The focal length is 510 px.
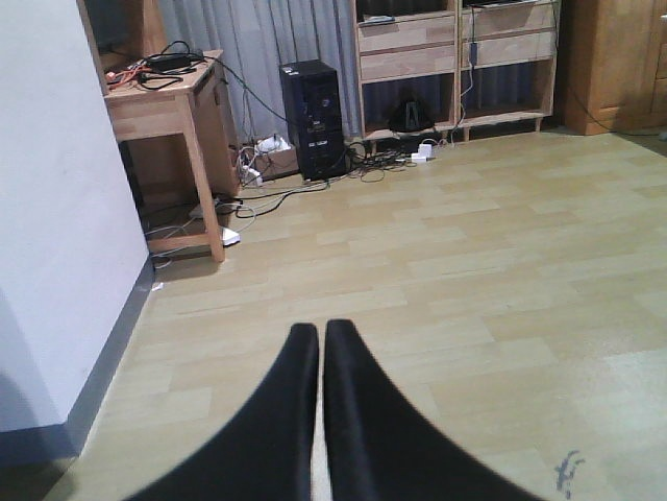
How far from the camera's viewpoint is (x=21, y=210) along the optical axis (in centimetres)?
119.8

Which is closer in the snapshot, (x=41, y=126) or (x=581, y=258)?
(x=41, y=126)

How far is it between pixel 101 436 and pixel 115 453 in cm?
8.1

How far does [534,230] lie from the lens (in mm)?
2107

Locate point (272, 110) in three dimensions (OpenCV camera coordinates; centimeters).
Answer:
(-32.7, -79.0, 344.7)

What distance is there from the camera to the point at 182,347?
1.67m

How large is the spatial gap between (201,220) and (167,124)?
0.73 metres

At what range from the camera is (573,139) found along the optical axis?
10.087ft

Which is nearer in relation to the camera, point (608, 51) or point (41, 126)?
point (41, 126)

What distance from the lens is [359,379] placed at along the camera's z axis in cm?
9.0

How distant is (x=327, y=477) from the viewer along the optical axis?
1160 millimetres

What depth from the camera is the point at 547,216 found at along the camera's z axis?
86.71 inches

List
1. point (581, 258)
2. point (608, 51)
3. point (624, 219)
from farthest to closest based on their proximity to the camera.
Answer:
point (608, 51), point (624, 219), point (581, 258)

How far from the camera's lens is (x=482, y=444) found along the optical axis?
1202 millimetres

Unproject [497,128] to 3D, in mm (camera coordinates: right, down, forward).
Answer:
(1158, -658, 3423)

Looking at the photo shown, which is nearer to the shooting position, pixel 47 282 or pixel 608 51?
pixel 47 282

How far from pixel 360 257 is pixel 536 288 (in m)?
0.66

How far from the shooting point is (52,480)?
4.080 feet

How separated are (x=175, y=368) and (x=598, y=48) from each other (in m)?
2.77

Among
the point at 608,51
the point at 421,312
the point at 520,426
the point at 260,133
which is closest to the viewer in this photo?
the point at 520,426

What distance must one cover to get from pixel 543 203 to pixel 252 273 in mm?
1328

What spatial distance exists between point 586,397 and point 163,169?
221.1 centimetres

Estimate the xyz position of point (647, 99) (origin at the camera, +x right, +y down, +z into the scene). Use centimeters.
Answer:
(190.2, -75.4, 305.0)
